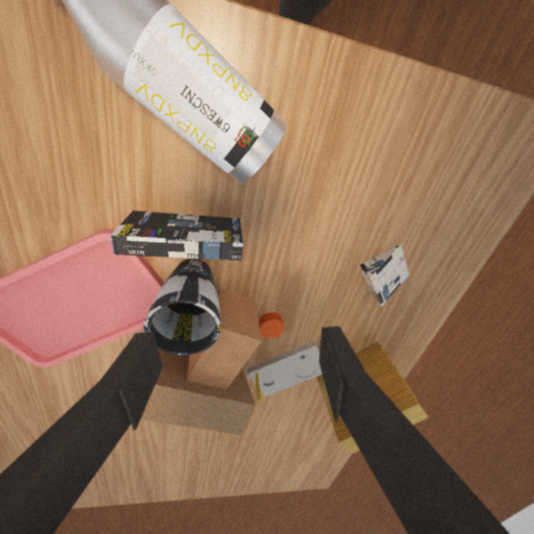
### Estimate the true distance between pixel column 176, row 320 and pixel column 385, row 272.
266 millimeters

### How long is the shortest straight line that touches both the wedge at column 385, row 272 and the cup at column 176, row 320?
189 millimeters

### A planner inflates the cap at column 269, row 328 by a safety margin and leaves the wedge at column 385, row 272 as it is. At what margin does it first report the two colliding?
131 millimeters

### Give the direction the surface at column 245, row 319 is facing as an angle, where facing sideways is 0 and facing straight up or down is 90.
0 degrees

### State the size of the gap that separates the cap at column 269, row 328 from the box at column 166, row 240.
131 millimeters

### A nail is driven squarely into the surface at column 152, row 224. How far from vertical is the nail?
90 degrees

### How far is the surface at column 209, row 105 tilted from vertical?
88 degrees

